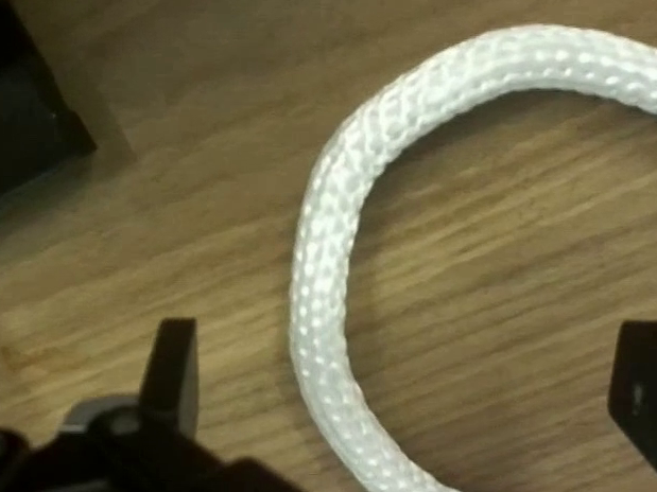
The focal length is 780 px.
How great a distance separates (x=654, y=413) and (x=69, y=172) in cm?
14.1

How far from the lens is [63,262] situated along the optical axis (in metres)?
0.20

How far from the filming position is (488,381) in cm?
21.2

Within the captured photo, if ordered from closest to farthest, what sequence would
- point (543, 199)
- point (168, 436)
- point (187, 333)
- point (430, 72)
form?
point (168, 436) → point (187, 333) → point (430, 72) → point (543, 199)

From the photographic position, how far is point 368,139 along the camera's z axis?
0.18 meters

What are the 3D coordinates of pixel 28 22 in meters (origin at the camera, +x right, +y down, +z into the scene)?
(-0.072, -0.054, 0.182)

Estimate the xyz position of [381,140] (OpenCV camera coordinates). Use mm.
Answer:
(12, -24, 181)

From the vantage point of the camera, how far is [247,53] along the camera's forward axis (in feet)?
0.61

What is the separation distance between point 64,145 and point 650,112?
0.14m

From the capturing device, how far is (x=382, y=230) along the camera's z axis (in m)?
0.20

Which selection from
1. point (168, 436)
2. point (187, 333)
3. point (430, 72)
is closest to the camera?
point (168, 436)

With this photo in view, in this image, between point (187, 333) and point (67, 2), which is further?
point (67, 2)

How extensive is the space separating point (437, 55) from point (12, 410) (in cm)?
14.6

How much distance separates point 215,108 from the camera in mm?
190

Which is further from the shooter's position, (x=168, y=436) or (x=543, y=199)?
(x=543, y=199)

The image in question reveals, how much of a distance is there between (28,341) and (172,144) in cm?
6.7

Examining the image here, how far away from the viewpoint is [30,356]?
0.673 feet

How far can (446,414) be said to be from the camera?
21.4 centimetres

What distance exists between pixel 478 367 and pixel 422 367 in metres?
0.01

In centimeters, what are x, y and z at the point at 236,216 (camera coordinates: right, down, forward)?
(-2.4, -0.7, 19.8)

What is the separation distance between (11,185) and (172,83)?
0.05m

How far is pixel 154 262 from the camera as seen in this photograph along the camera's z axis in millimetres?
200

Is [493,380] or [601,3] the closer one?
[601,3]
